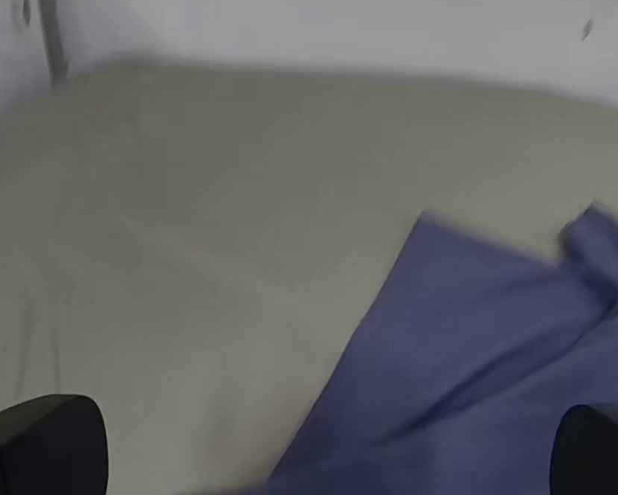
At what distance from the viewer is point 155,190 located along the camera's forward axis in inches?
20.97

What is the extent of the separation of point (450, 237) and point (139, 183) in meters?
0.411

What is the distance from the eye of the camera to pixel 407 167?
58.6cm

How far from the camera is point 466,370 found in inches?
12.92

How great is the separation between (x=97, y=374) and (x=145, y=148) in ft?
1.354

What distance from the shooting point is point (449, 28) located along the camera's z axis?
0.970 m

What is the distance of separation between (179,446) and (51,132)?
680mm

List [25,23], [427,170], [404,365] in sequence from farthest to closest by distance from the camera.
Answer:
[25,23] > [427,170] > [404,365]

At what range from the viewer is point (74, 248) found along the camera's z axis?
0.445 m

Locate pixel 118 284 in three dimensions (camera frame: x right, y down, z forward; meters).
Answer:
(-0.194, 0.040, 0.403)

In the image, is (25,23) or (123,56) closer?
(25,23)

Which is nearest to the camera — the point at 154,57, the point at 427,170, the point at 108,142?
the point at 427,170

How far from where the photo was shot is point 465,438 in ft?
0.920

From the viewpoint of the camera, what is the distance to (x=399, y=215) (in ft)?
1.627

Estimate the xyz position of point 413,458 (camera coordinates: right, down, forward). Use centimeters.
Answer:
(7.2, 15.2, 27.2)

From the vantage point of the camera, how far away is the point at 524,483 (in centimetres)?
24.6

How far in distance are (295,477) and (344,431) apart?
1.98 inches

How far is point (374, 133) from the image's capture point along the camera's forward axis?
2.209 ft

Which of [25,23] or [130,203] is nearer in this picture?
[130,203]

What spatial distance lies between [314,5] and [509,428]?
105.4 cm

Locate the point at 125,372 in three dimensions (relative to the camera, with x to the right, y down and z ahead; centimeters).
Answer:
(-15.5, 10.7, 32.8)

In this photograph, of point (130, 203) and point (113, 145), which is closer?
point (130, 203)

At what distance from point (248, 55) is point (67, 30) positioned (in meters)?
0.627
